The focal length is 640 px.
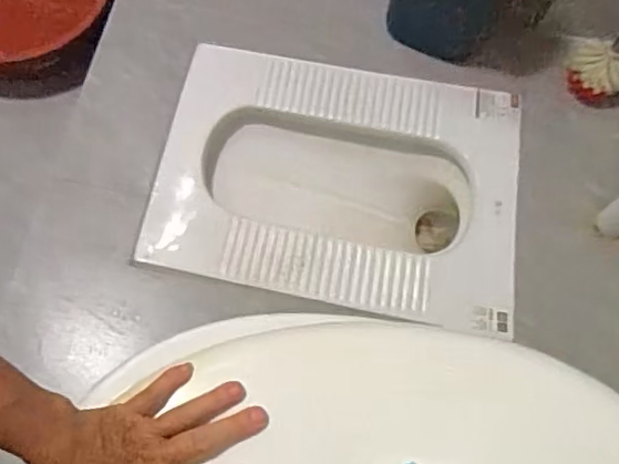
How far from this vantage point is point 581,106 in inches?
46.75

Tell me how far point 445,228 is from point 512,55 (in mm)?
336

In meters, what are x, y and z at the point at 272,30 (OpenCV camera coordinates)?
(-0.076, -0.404, 1.263)

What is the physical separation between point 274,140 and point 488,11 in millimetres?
439

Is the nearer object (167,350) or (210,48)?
(167,350)

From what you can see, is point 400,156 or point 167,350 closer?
point 167,350

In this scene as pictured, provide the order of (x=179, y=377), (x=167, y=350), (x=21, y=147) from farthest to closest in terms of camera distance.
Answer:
1. (x=21, y=147)
2. (x=167, y=350)
3. (x=179, y=377)

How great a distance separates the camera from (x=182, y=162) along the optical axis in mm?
1056

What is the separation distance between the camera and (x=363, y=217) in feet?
3.989

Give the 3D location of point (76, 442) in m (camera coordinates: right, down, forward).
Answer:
(-0.147, 0.133, 0.389)

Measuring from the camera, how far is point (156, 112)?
3.570 feet

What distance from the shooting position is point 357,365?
1.708ft

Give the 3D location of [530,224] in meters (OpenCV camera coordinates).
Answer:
(0.374, -0.016, 1.170)

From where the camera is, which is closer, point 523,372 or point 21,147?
point 523,372

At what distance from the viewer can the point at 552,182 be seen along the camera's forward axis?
1179 mm

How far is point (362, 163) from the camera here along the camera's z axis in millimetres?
1170

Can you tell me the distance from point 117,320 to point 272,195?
15.35 inches

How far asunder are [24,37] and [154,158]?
0.440 metres

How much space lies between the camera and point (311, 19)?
1.238 metres

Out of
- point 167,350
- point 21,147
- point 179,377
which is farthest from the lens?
point 21,147

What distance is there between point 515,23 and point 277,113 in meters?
0.450

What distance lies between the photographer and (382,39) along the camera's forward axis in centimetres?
122.6

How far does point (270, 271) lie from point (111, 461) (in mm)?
609
